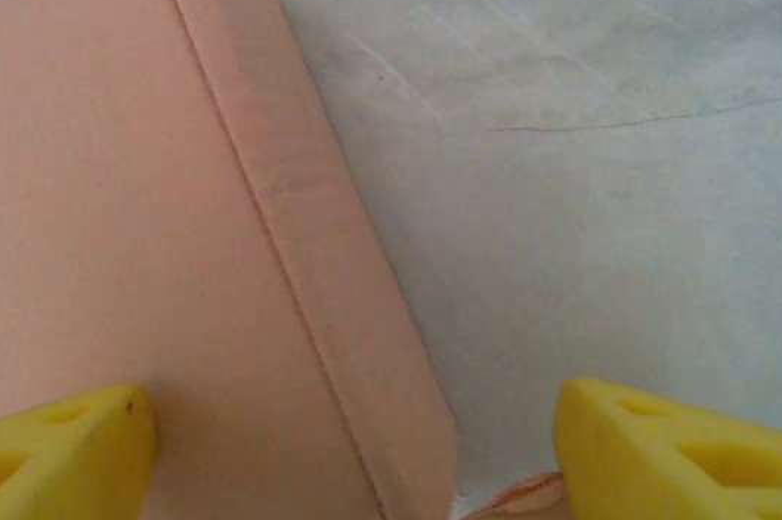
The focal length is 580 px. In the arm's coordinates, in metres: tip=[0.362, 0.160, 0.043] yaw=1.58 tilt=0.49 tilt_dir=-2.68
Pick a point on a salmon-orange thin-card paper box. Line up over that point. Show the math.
Salmon-orange thin-card paper box: pixel (119, 201)
Where the gripper would land: (352, 411)
Offset right in the image ≈ -0.035 m
Offset up in the image ≈ 0.034 m
Image right, in the arm's axes = (cos(yaw), sin(yaw)) = (cos(1.58), sin(1.58)) = (-0.009, 1.000)
Image up, in the arm's axes = (-sin(yaw), cos(yaw)) = (-1.000, -0.009)
Move = offset right * image right + offset up * image up = -0.035 * (-0.009, 1.000) + 0.034 * (-1.000, -0.009) = (-0.034, -0.035) m
New position = tip + move = (0.362, 0.160) + (-0.034, -0.035) = (0.328, 0.125) m
Distance to move = sqrt((-0.034)^2 + (-0.035)^2) = 0.049 m
Lined up to begin with (within 0.02 m)? 0.049 >= 0.02, so no
